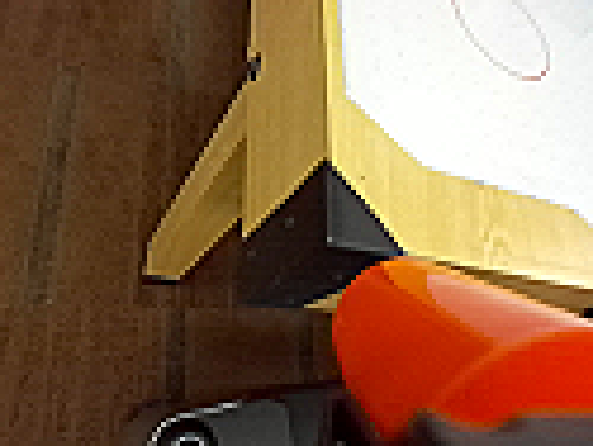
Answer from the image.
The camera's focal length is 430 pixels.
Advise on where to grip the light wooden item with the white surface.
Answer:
By its wooden frame edge.
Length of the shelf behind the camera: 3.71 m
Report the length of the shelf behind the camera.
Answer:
3.71 m
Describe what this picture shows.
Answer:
A light wooden item with a white surface, a black corner piece and an angled wooden leg is seen over a dark brown wood-look surface, with a smooth orange object and a dark gripper-like part at the bottom.
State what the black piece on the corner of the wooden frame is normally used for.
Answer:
It normally covers and protects the corner.
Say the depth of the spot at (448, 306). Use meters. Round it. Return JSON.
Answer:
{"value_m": 0.12}
